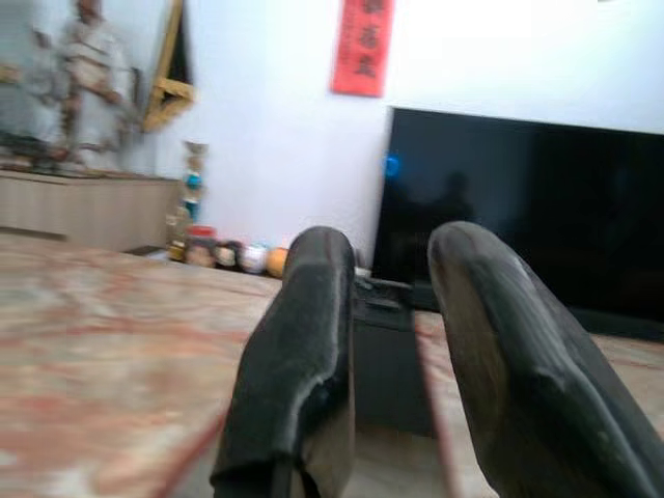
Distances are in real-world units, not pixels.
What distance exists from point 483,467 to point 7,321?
617 millimetres

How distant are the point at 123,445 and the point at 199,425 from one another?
0.197 feet

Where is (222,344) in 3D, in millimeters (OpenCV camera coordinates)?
(-142, 127, 536)

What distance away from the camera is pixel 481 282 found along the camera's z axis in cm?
7.3

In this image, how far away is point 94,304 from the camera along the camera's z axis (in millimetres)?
620

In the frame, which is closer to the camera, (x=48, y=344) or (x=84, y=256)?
(x=48, y=344)

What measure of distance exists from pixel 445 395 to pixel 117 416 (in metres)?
0.31

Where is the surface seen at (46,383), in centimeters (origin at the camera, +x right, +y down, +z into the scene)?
(-26.6, 12.7, 38.5)

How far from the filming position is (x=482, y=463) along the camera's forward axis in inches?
2.93

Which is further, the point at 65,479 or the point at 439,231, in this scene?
the point at 65,479

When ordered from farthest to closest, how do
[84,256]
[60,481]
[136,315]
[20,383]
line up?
1. [84,256]
2. [136,315]
3. [20,383]
4. [60,481]

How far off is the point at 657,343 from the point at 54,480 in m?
0.95

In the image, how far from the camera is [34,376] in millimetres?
395

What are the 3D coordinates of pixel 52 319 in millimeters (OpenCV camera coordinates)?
(-365, 95, 540)

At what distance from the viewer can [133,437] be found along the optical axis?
0.33m

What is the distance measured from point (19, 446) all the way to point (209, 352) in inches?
8.79

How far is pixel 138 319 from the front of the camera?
585 mm

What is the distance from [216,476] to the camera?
66mm

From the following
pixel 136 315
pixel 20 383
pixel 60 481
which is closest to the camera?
pixel 60 481

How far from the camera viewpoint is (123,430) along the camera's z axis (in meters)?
0.33

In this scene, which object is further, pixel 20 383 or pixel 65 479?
pixel 20 383

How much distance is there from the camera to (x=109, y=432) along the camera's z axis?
1.069 feet

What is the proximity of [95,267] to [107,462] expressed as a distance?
2.225 ft
